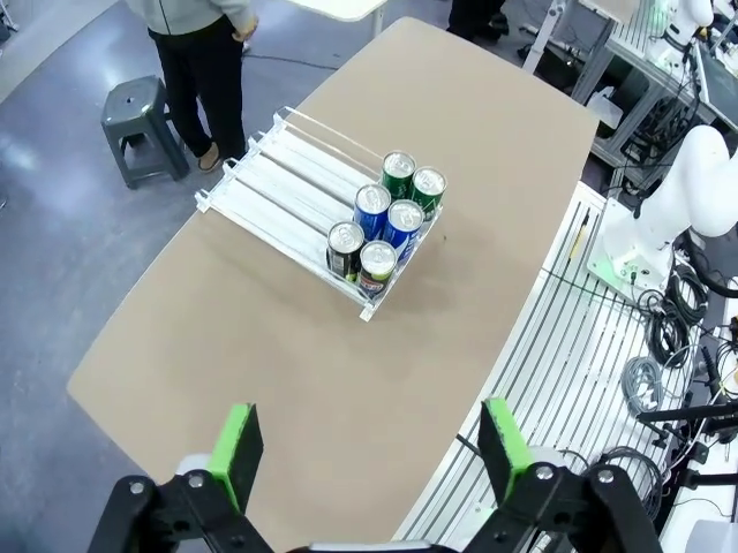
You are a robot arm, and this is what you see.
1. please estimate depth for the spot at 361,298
I'd estimate 67.0 cm.
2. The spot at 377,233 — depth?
It's 63.9 cm away.
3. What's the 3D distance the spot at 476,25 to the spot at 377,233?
I'd say 207.3 cm.
